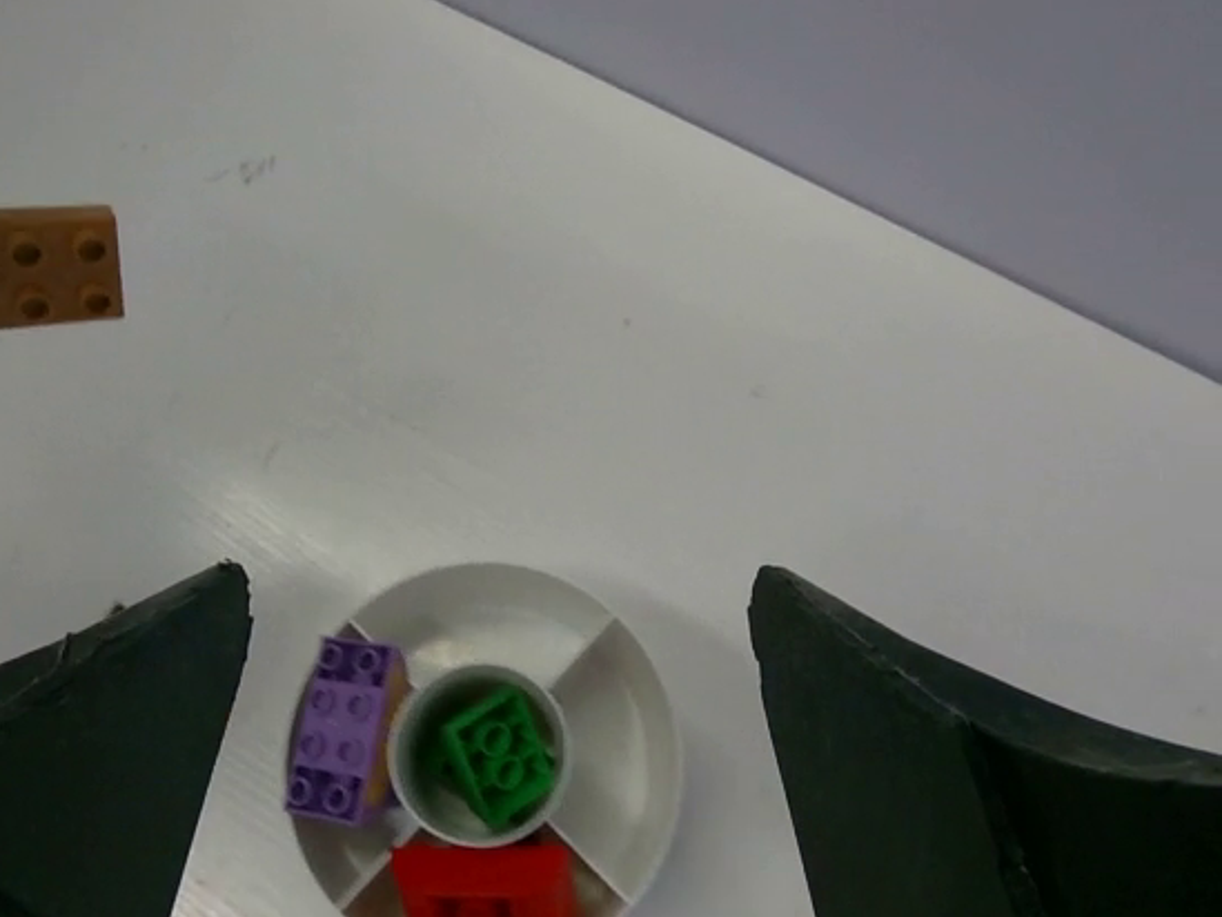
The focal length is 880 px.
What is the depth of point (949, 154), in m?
0.465
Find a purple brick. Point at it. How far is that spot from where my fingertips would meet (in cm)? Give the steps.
Where the fingertips would meet: at (496, 584), depth ~ 14.9 cm
Purple brick: at (341, 726), depth ~ 31.5 cm
Ahead = object depth - fingertip depth = 31.5 - 14.9 = 16.6 cm
Right of the fingertips ~ -6.2 cm
Down from the fingertips ~ 7.2 cm
Straight-line distance = sqrt(ahead**2 + right**2 + down**2) = sqrt(16.6**2 + (-6.2)**2 + 7.2**2) = 19.1 cm
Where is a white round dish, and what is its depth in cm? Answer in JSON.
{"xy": [655, 682], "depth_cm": 33.9}
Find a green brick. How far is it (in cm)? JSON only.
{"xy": [493, 748], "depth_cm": 34.0}
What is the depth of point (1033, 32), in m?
0.390
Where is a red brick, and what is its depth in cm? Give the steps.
Pixel: (484, 893)
Edges: (403, 900), (575, 900)
Span in pixels = 575 - 403 = 172 px
Real span ~ 5.9 cm
Distance = focal length * real span / span in pixels = 880 * 5.9 / 172 = 30.2 cm
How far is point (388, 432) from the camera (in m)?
0.469
